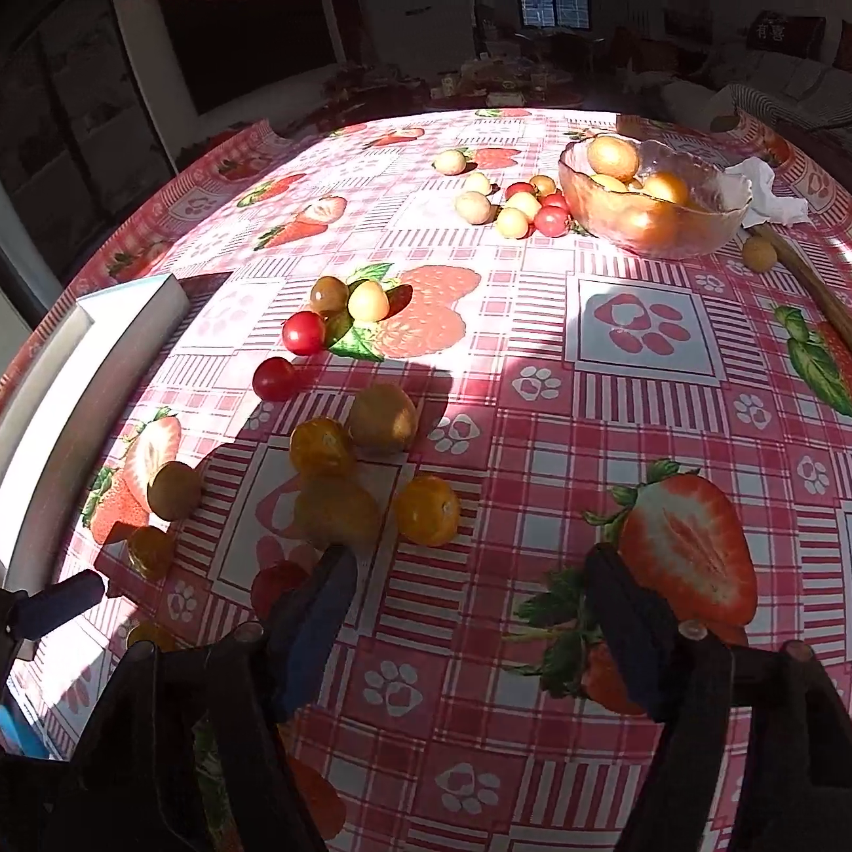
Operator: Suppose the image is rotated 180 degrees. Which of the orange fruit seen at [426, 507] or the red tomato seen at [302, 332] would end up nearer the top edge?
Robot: the orange fruit
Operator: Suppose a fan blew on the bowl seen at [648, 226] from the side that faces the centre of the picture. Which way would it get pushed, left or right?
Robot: right
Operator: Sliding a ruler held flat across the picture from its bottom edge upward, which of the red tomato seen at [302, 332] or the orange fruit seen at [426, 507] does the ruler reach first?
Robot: the orange fruit
